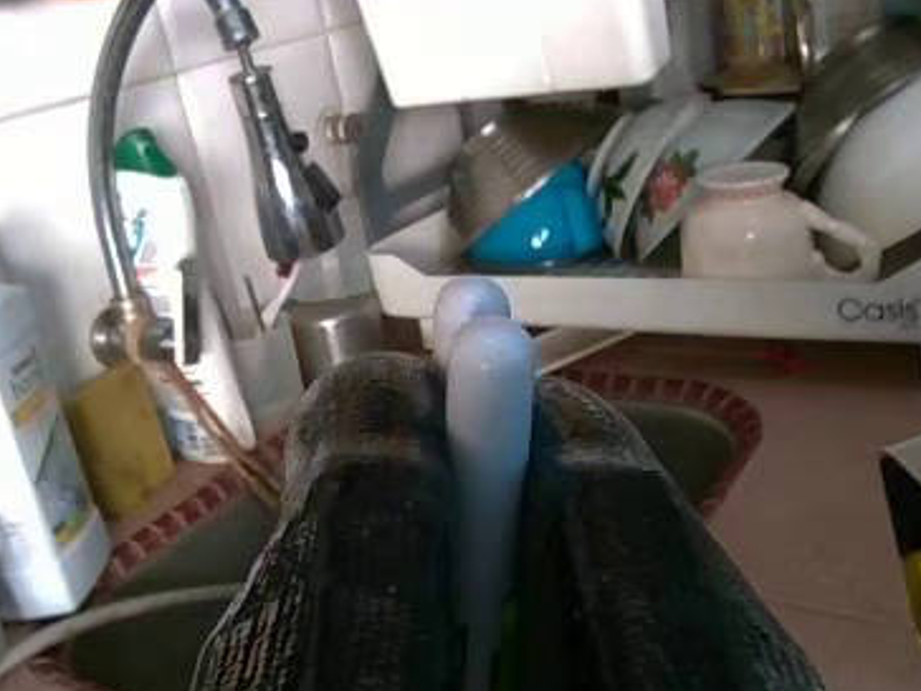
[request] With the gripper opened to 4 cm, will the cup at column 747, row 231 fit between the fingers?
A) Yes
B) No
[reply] B
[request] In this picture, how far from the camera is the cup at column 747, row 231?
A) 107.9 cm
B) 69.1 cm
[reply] B
